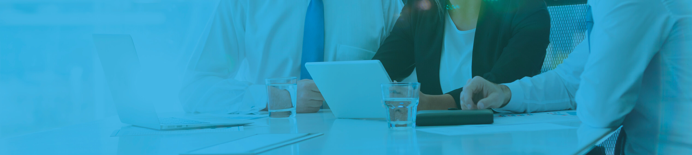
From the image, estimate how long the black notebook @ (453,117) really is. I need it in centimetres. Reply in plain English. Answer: It's 17.8 cm long.
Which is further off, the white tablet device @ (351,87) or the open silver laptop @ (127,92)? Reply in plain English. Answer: Looks like the white tablet device.
